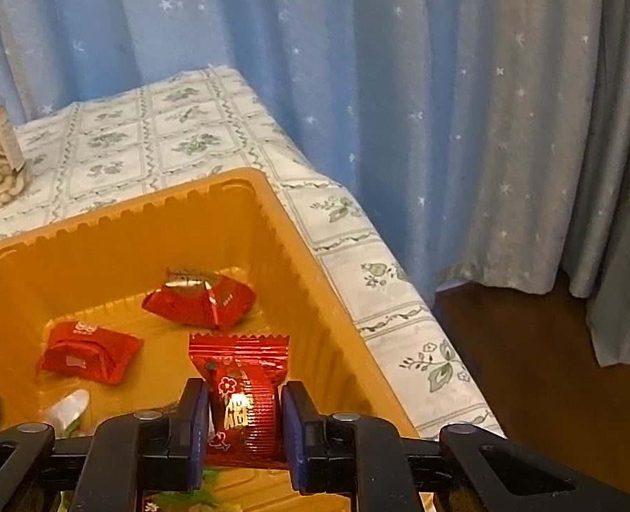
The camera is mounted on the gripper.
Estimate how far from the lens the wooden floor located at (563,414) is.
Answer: ~43.2 inches
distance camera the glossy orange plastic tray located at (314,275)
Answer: ~10.8 inches
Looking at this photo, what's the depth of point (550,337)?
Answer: ~50.1 inches
